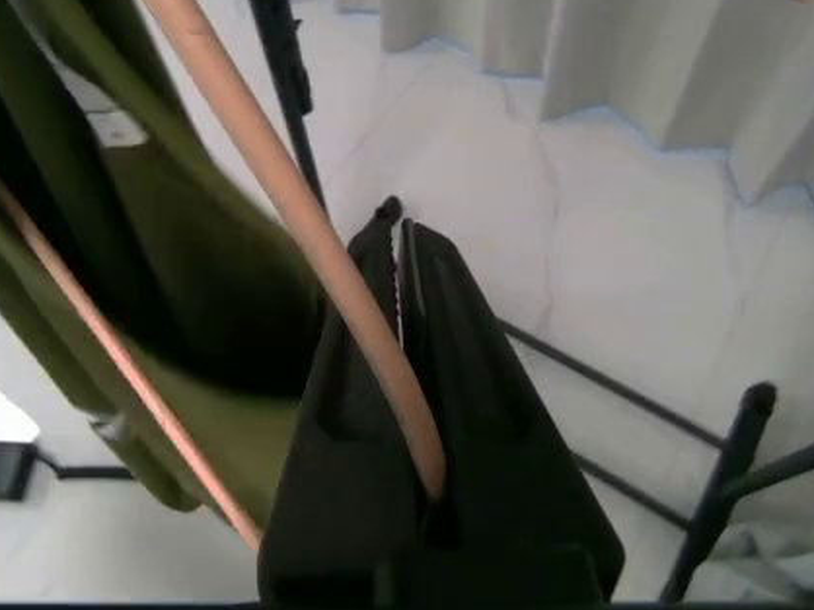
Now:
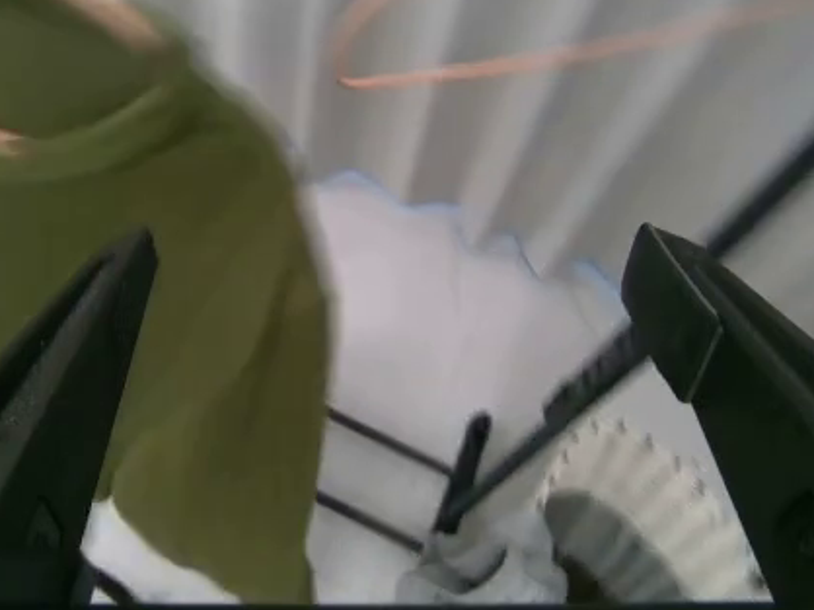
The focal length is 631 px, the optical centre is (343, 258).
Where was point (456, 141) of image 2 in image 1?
[738, 70]
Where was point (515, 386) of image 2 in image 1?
[806, 357]
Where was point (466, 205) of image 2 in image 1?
[739, 151]
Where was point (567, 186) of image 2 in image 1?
out of view
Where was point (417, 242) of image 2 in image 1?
[679, 190]
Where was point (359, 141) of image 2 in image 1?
[610, 77]
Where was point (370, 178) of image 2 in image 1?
[623, 117]
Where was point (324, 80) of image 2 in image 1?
[576, 11]
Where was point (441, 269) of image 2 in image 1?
[708, 221]
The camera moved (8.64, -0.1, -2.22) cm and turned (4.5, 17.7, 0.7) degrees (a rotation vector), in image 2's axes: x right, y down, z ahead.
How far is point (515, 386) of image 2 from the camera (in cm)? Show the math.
Same point in image 1: (806, 357)
Lens distortion: too large to triangulate
Estimated depth ≈ 118.3 cm
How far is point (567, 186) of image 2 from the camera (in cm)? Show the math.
Same point in image 1: out of view, so can't triangulate
Estimated depth ≈ 118.6 cm
